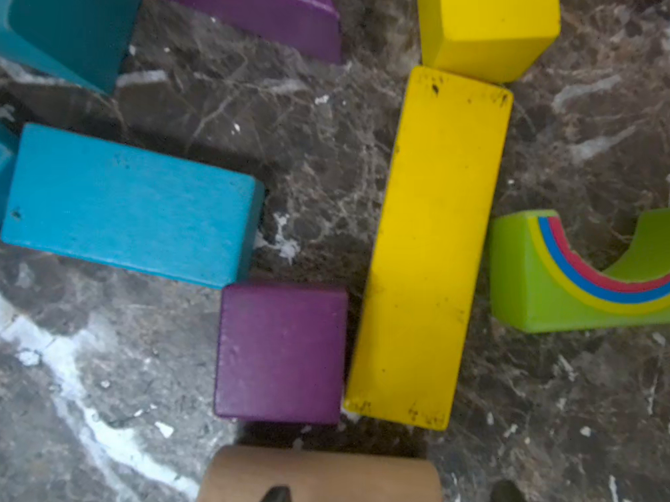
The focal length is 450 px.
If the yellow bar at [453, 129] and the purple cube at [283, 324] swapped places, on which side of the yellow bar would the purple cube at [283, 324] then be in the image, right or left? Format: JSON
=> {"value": "right"}
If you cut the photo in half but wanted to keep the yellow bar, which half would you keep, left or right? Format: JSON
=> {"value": "right"}
